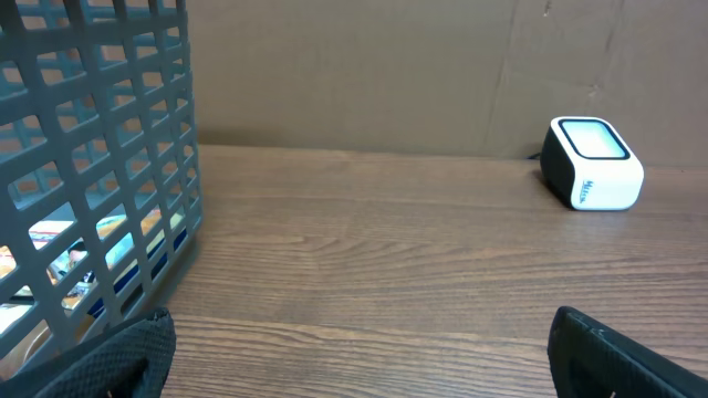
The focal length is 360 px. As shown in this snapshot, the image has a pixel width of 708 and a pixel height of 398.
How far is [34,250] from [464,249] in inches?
13.90

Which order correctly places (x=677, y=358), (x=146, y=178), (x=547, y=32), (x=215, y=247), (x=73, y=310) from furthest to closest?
(x=547, y=32) > (x=215, y=247) > (x=677, y=358) > (x=146, y=178) > (x=73, y=310)

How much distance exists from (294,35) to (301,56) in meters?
0.031

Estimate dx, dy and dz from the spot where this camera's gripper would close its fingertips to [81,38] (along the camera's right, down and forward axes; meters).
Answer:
(-0.131, -0.112, 0.076)

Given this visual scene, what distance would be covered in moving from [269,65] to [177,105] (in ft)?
1.076

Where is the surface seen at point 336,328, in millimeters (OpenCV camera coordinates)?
(-15, 107, 297)

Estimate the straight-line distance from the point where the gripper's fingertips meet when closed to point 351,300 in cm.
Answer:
23.6

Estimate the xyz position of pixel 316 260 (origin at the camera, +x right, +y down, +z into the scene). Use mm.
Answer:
(-39, 62, 371)

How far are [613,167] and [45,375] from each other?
1.760ft

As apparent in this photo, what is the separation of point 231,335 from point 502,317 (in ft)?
0.751

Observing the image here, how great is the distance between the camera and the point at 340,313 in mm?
312

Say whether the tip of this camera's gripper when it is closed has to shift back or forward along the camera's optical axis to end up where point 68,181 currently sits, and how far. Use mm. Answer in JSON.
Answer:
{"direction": "forward", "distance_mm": 80}

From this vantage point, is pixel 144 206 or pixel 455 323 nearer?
pixel 144 206

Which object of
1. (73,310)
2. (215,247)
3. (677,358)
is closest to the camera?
(73,310)

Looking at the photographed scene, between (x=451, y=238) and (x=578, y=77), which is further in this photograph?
(x=578, y=77)

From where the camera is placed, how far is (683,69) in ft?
1.720

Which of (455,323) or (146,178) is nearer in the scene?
(146,178)

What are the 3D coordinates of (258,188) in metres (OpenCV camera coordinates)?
(-0.134, -0.016, 0.500)

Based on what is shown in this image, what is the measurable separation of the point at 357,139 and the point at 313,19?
19.9 cm

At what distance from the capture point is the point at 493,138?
0.599 metres

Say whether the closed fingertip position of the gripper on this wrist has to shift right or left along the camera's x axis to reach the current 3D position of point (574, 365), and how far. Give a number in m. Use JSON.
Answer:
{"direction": "right", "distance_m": 0.049}

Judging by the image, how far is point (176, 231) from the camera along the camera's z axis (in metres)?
0.301

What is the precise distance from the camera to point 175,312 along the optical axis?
30.7cm

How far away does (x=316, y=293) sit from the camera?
0.331 m

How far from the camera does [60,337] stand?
0.184 meters

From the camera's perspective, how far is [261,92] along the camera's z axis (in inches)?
23.42

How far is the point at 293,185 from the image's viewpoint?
511 millimetres
